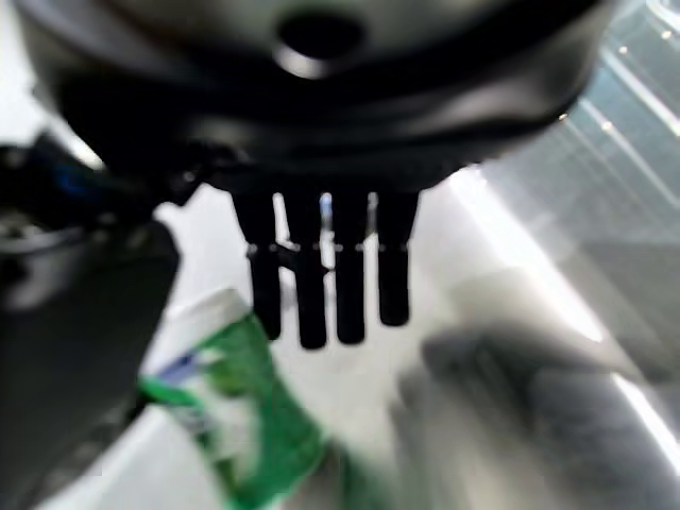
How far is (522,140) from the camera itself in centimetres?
5.9

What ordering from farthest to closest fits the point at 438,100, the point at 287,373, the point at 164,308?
the point at 287,373, the point at 164,308, the point at 438,100

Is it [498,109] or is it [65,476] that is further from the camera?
[65,476]

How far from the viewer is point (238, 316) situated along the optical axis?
5.50 inches

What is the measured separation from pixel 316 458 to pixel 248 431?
0.102 feet

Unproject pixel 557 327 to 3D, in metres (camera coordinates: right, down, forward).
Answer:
(0.104, 0.029, 0.152)

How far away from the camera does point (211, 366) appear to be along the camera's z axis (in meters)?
0.13

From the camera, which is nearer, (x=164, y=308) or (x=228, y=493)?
(x=164, y=308)

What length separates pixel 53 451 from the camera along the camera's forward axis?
0.220 ft

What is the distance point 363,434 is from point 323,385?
0.04m

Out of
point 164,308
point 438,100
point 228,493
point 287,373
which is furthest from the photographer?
point 287,373

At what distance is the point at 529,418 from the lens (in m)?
0.13

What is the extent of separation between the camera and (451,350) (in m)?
0.16

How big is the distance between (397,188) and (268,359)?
95mm

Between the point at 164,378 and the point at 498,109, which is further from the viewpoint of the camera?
the point at 164,378

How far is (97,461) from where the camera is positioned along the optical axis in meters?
0.08

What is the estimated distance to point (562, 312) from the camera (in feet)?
0.53

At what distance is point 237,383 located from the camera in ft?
0.43

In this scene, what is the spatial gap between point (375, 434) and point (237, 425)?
0.190ft

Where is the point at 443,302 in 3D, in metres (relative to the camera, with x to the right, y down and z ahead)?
(0.059, 0.020, 0.179)

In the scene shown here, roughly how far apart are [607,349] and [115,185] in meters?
0.21

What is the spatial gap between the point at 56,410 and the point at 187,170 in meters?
0.06

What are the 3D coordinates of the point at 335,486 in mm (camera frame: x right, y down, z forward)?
(-1, 88, 128)
